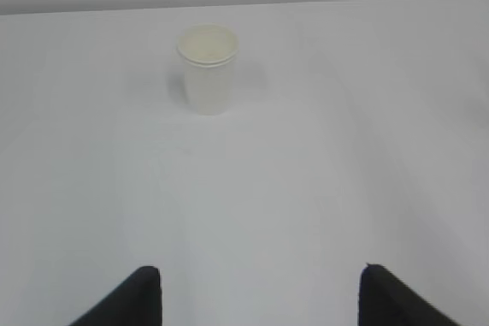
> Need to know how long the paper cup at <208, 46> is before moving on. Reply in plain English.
End to end, the paper cup at <208, 46> spans about 0.103 metres.
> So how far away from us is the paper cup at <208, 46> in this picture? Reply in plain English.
From the lens, the paper cup at <208, 46> is about 0.511 metres away.
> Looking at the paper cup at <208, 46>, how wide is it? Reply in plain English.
The real-world width of the paper cup at <208, 46> is close to 0.055 metres.
